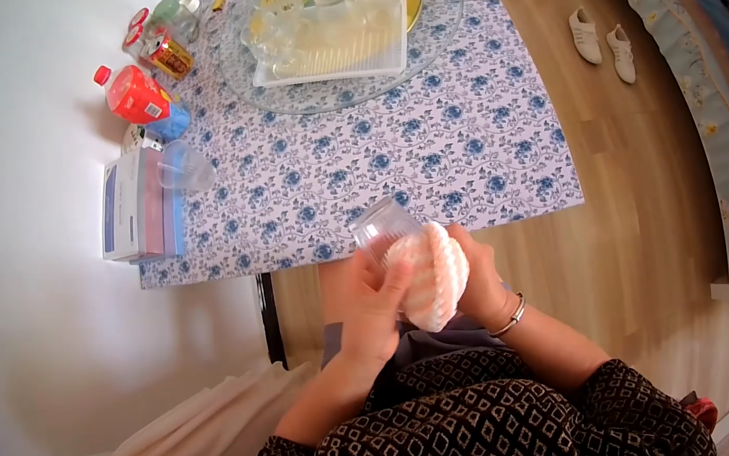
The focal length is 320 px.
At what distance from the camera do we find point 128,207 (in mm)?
441

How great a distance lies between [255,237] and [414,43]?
0.404 meters

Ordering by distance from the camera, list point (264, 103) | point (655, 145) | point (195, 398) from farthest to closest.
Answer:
point (655, 145), point (264, 103), point (195, 398)

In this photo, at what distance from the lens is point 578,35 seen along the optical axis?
93.7cm

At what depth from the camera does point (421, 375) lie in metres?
0.365

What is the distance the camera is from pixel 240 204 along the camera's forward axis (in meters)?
0.488

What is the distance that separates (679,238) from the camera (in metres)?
0.810

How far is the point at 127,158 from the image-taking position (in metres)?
0.455

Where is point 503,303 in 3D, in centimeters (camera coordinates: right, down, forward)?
(14.0, 7.9, 29.6)

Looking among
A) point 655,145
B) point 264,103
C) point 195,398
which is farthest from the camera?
point 655,145

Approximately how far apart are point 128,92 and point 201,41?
28.3 cm

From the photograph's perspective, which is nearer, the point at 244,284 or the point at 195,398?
the point at 195,398

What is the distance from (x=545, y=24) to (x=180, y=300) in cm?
171.1

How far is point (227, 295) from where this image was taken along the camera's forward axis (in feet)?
2.785

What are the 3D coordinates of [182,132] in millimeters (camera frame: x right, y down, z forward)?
(-358, -178, 525)

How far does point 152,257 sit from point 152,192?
0.136m

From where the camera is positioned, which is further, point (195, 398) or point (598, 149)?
point (598, 149)

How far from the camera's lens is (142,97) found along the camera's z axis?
1.307 feet

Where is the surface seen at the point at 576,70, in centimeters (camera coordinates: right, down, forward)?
(88.0, -64.7, 98.9)

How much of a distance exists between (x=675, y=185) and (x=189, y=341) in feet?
5.776

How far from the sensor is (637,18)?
0.847 meters

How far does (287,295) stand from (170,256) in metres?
0.568

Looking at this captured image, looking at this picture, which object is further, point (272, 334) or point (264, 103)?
point (272, 334)
